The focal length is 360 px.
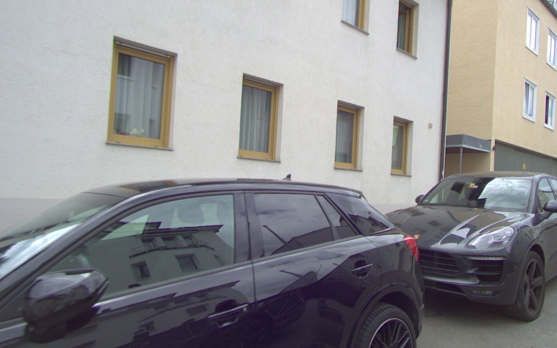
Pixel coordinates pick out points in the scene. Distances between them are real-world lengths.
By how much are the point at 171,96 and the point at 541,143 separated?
16119mm

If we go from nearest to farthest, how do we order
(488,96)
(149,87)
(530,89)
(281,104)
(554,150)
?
1. (149,87)
2. (281,104)
3. (488,96)
4. (530,89)
5. (554,150)

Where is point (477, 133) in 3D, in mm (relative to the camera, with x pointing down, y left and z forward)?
(-1401, -7137, 12568)

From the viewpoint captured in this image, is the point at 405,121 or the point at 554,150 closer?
the point at 405,121

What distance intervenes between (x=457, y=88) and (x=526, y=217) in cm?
1062

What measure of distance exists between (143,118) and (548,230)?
18.2 ft

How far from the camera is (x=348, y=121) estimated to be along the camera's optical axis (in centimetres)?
782

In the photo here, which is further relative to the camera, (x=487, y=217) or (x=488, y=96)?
(x=488, y=96)

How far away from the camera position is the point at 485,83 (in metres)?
12.4

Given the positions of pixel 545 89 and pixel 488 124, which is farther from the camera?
pixel 545 89

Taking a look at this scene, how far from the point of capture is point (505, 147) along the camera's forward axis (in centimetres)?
1325

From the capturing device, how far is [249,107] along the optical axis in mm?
6418

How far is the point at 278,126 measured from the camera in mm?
6435

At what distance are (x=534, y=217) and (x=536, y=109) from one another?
13544 millimetres

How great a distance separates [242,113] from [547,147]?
15547 mm

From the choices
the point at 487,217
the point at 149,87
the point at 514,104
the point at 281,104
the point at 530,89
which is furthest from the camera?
the point at 530,89

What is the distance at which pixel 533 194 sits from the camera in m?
4.48

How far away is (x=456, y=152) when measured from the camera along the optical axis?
13182 mm

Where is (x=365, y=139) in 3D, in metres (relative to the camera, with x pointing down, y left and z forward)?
(-0.73, -1.90, 7.74)

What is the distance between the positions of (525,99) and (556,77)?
13.3 ft

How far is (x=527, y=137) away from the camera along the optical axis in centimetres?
1398

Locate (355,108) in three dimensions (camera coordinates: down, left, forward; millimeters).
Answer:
(-1376, -1678, 7744)

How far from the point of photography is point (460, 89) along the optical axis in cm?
1311
